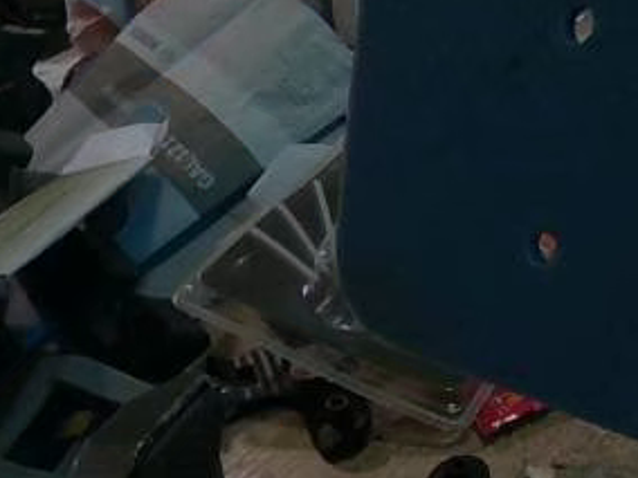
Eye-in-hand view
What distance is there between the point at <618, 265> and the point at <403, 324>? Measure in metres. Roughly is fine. 0.03 metres
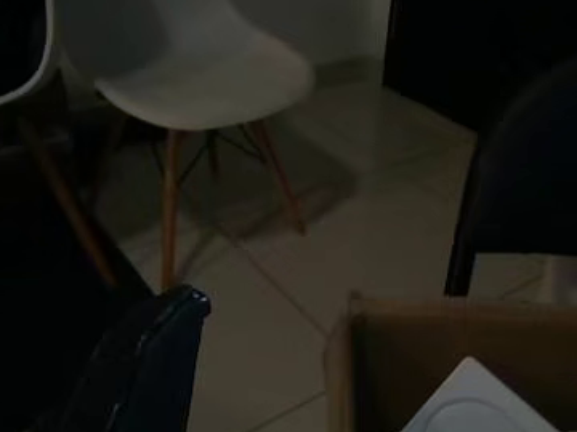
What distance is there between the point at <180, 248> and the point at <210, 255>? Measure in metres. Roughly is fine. 0.07 metres
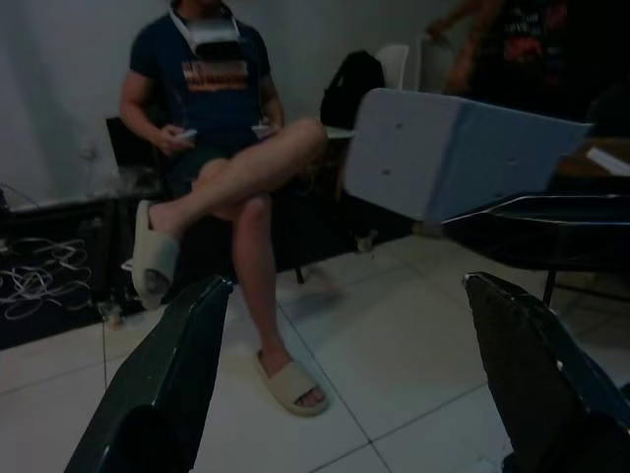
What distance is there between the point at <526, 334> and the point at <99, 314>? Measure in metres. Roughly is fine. 1.42 metres
